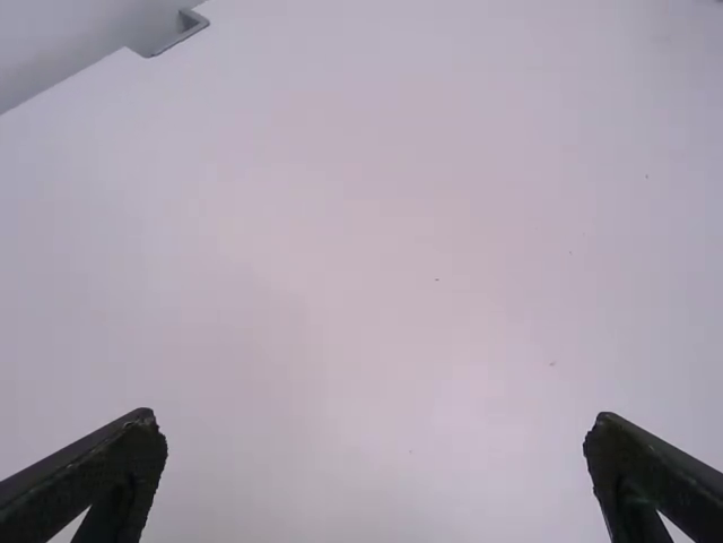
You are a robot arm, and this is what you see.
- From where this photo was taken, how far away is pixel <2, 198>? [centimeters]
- Somewhere near 27.8 centimeters.
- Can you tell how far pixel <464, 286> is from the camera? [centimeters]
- The camera is 25.4 centimeters from pixel <464, 286>.
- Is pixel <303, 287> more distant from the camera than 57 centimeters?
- no
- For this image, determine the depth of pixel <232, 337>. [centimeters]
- 23.6 centimeters or so.
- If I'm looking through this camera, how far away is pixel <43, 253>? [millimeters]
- 259 millimeters, roughly.
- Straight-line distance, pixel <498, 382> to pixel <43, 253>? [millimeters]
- Roughly 271 millimeters in a straight line.
